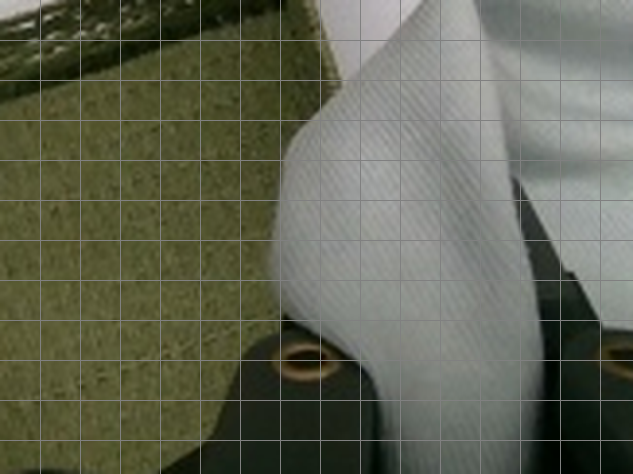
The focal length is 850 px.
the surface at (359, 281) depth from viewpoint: 8.2cm.
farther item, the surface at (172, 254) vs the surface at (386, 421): The surface at (172, 254).
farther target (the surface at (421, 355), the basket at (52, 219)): The basket at (52, 219).
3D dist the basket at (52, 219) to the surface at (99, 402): 10.7cm.
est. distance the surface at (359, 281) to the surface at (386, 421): 1.4cm.
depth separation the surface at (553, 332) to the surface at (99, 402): 38.6cm.
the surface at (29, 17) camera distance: 44.3cm.
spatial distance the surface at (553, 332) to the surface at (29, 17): 41.8cm.
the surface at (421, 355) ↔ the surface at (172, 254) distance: 41.4cm.
